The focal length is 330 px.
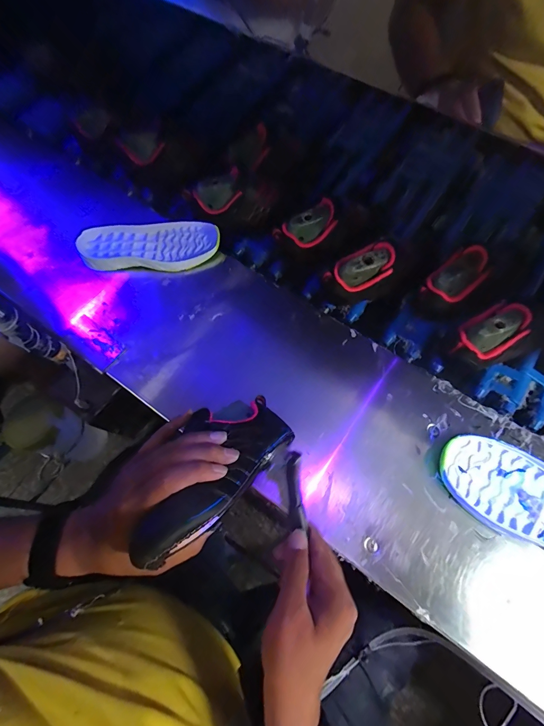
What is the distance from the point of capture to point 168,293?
477mm

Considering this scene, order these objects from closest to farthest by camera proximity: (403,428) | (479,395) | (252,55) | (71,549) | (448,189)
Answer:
(71,549)
(403,428)
(479,395)
(448,189)
(252,55)

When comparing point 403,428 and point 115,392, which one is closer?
point 403,428

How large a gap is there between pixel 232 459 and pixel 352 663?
0.342m

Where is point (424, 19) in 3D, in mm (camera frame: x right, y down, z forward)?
(251, -565, 539)

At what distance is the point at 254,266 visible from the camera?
21.16 inches

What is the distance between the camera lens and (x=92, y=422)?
1.590 feet

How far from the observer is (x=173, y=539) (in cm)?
24.8

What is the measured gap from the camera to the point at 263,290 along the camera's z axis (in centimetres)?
47.0

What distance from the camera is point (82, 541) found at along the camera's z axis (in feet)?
0.962

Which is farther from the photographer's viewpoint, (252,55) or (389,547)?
(252,55)

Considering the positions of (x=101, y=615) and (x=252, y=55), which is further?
(x=252, y=55)

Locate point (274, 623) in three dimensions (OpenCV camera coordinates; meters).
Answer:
(0.002, 0.213, 0.268)

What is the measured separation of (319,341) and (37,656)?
0.406 meters

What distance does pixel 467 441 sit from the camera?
38.0 cm

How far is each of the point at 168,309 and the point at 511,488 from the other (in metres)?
0.476

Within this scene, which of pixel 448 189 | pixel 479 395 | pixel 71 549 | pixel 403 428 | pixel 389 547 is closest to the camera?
pixel 71 549

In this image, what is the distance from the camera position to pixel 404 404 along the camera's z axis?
412mm

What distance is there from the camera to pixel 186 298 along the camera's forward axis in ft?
1.551

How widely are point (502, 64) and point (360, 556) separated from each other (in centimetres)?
72.0

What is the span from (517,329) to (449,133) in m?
0.457

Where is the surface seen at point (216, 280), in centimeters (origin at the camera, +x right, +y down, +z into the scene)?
(-8.2, -12.1, 48.3)

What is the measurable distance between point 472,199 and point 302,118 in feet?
1.134
